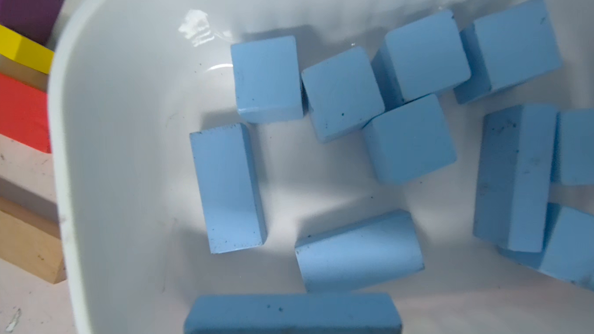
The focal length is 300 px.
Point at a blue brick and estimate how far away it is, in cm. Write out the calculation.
Location: (221, 146)
Endpoints: (200, 193), (257, 183)
Apparent size = √((257 - 200)² + (193 - 183)²) = 58 px
True size ≈ 2.9 cm
Distance = focal length × true size / apparent size = 300 × 2.9 / 58 = 15.0 cm
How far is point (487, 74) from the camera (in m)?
0.131
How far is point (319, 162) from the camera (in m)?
0.163
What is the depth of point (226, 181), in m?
0.150
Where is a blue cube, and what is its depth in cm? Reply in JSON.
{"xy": [510, 40], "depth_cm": 12.7}
